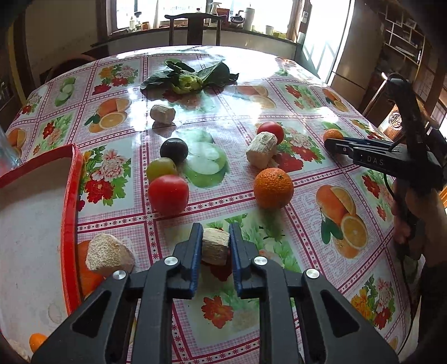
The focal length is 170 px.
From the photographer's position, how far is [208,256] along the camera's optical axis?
0.358 feet

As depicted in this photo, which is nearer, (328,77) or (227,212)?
(227,212)

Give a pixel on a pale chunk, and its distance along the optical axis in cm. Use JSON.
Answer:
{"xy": [109, 255], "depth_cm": 8.6}

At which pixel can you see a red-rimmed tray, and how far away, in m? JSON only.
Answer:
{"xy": [71, 196], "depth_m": 0.112}

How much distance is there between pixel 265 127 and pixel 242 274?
0.526 feet

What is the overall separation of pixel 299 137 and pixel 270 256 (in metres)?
0.179

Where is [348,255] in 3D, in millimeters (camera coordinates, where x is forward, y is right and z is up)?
(123, 135, -72)

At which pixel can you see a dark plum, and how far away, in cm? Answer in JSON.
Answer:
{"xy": [173, 150], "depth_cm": 15.8}

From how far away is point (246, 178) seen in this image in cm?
16.8

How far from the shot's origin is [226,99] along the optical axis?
0.257 metres

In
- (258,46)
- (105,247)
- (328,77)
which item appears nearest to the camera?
(105,247)

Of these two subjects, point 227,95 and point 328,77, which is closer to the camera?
point 227,95

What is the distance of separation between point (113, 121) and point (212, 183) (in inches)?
6.96

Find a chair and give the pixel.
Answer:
(195, 28)

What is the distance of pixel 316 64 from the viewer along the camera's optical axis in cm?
103.3

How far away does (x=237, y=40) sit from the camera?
3.572 feet

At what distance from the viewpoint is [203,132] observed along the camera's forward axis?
0.669ft

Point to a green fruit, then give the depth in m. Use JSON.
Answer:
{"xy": [161, 168], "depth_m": 0.140}

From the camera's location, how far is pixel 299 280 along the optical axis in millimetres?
66

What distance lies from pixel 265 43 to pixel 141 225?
1.744 metres

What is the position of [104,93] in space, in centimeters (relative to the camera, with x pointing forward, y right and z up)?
(23.8, -20.5, 16.6)

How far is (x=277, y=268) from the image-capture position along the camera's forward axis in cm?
7.1
